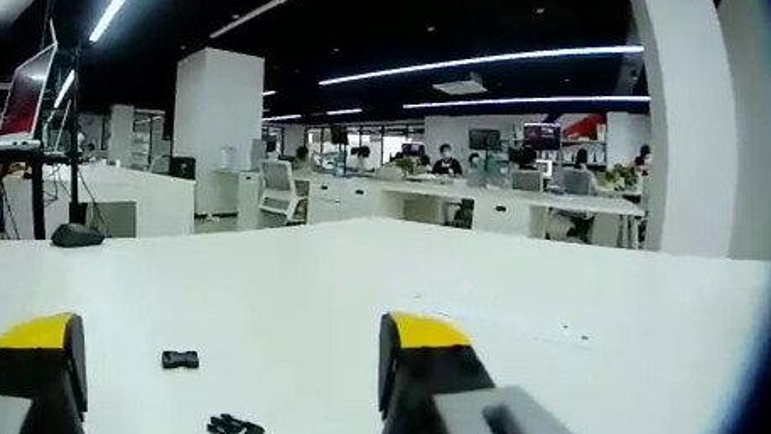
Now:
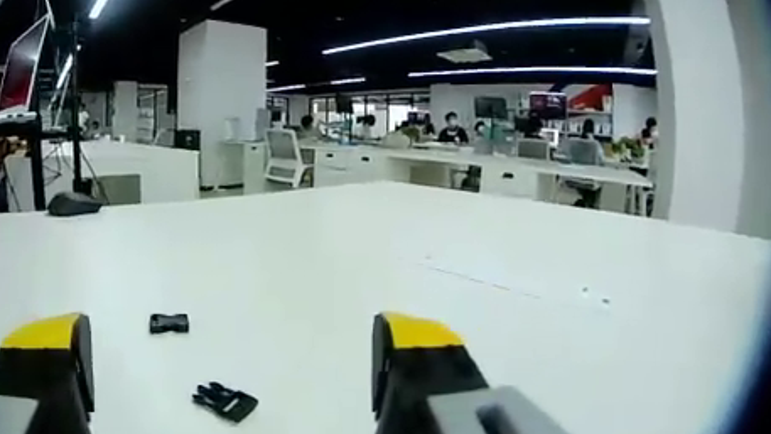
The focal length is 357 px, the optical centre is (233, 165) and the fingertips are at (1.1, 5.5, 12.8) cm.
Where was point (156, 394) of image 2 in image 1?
[167, 423]
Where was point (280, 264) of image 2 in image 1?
[279, 302]
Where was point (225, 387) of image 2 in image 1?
[234, 418]
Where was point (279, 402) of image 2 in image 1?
[282, 430]
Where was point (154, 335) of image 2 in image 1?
[166, 370]
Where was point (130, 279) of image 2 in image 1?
[135, 312]
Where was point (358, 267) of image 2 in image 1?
[352, 306]
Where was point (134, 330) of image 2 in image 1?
[145, 364]
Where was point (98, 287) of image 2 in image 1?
[104, 320]
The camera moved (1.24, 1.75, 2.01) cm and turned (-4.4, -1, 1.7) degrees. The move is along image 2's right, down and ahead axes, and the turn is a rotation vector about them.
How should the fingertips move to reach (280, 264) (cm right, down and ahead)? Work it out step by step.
Same point in image 1: (279, 302)
Lens distortion: small
Corrected for the turn = (279, 302) rotated by (4.4, 1, -1.7) degrees = (288, 270)
Parallax in x = 288 - 280 = 8 px, too small to triangulate
Estimated depth ≈ 36.9 cm
Right of the camera ≈ 5.1 cm
Down from the camera ≈ 10.6 cm
From the fingertips = (right, down, depth) - fingertips = (5.1, 10.6, 36.9) - (1.1, 5.5, 12.8) = (4.0, 5.1, 24.1) cm
Is that point where the fingertips would close? no
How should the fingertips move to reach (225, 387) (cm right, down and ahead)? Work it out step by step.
Same point in image 1: (234, 418)
Lens distortion: too large to triangulate
Estimated depth ≈ 16.7 cm
Right of the camera ≈ -0.4 cm
Down from the camera ≈ 12.1 cm
From the fingertips = (right, down, depth) - fingertips = (-0.4, 12.1, 16.7) - (1.1, 5.5, 12.8) = (-1.5, 6.6, 3.9) cm
Is that point where the fingertips would close? no
